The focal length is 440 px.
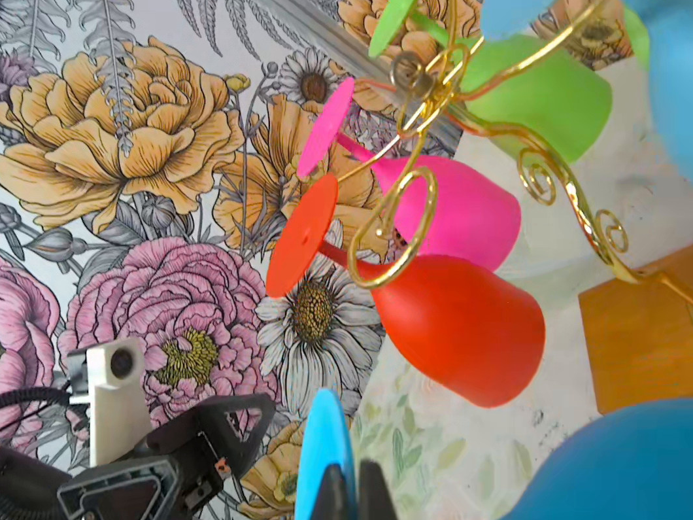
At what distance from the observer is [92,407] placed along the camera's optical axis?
327 mm

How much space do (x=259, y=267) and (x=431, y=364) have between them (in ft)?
1.793

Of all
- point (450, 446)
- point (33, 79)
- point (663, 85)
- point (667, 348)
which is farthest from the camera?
point (33, 79)

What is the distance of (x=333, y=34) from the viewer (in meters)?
0.806

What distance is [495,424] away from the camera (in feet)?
1.704

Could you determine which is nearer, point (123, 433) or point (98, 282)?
point (123, 433)

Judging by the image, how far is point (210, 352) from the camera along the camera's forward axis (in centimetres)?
75.2

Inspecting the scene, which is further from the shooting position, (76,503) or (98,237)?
(98,237)

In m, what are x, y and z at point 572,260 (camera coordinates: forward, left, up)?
(0.518, -0.268, -0.001)

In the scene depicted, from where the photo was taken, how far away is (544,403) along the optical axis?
47.5 cm

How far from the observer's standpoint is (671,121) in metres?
0.170

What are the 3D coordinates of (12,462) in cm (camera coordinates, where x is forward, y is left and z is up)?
(33.5, 24.7, -13.9)

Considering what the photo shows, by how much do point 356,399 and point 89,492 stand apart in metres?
0.624

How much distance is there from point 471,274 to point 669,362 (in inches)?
8.67

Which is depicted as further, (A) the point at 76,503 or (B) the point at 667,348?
(B) the point at 667,348

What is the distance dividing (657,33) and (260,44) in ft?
2.395

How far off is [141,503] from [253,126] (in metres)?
0.621

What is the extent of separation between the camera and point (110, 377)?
0.327 m

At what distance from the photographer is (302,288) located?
0.813 meters

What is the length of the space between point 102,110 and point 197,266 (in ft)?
0.889

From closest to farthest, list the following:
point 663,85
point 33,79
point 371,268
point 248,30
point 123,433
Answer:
point 663,85
point 371,268
point 123,433
point 33,79
point 248,30

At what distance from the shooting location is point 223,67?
752mm

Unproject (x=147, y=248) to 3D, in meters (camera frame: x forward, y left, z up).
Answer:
(0.711, 0.320, 0.017)
